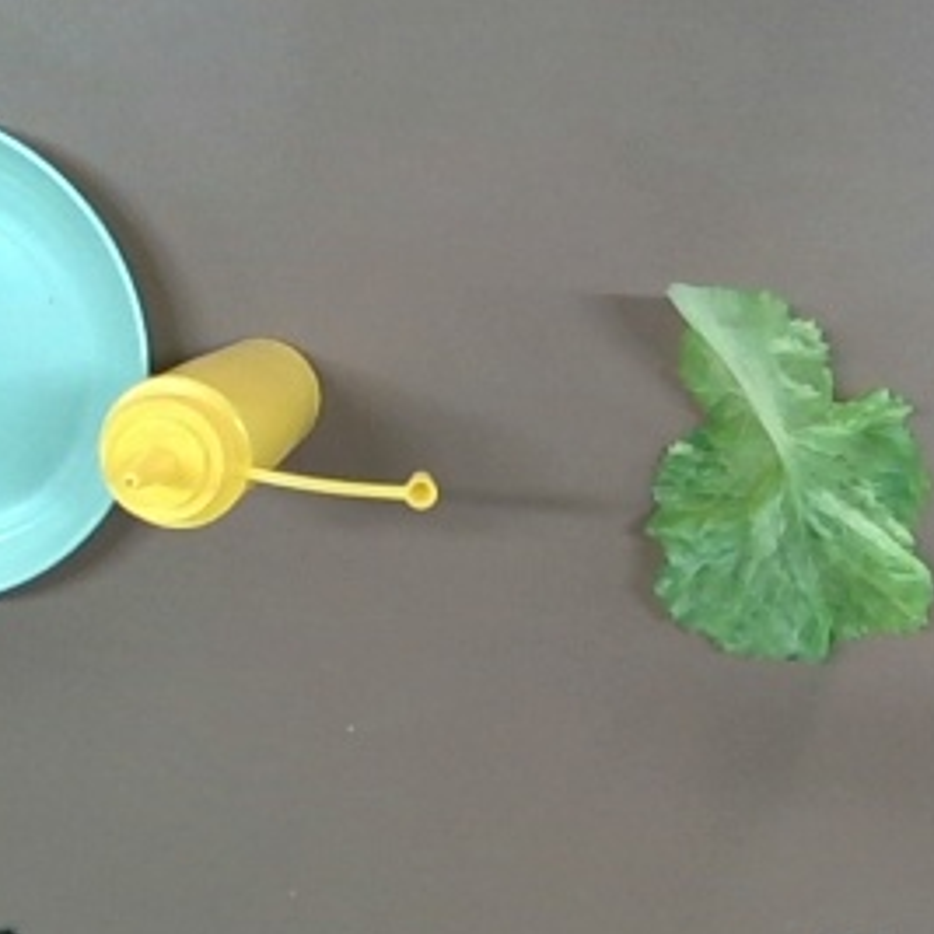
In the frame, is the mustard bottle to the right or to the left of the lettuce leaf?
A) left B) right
A)
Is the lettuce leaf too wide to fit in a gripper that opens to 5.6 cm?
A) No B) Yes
B)
